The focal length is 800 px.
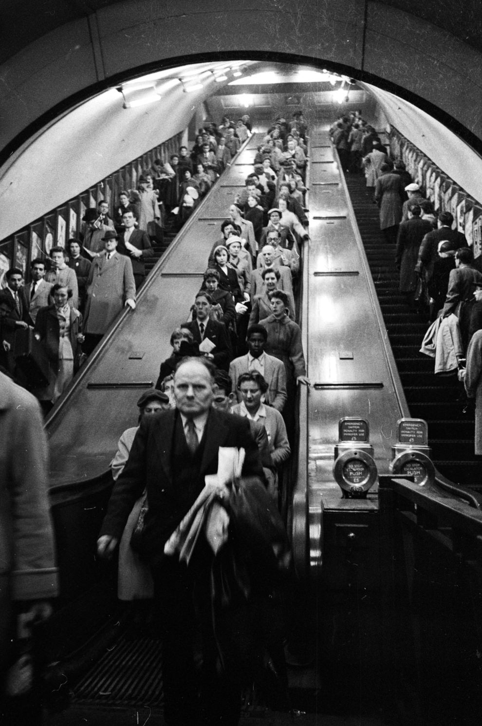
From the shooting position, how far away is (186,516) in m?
3.06

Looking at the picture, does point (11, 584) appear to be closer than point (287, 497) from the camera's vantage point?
Yes

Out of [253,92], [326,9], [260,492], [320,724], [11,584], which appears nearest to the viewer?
[11,584]

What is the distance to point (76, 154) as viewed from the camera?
16.5 metres

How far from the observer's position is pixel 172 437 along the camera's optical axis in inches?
126

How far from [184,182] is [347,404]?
11.5 metres

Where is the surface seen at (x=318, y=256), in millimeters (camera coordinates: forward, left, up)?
(12852, -1240, 1703)

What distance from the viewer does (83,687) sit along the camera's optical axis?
455 cm

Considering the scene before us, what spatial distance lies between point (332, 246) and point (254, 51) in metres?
6.23

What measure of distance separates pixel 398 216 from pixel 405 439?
32.9ft

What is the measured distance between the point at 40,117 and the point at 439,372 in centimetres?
475

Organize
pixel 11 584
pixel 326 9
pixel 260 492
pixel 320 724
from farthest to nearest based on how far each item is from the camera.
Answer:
pixel 326 9 → pixel 320 724 → pixel 260 492 → pixel 11 584

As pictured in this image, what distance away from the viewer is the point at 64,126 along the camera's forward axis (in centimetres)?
1505

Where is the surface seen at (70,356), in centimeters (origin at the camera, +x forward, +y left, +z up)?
(903, 192, 7)

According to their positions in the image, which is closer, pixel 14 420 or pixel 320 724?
pixel 14 420

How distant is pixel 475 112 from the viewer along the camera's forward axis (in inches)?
274

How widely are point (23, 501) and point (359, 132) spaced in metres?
21.1

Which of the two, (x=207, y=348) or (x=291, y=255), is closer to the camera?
(x=207, y=348)

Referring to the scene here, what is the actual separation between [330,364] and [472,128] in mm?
3178

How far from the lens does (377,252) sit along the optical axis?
1423 cm

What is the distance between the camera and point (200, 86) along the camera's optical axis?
26688 millimetres

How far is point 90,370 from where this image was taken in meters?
9.38

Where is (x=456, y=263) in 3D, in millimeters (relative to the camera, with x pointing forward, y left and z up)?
(9008, -2417, 1112)
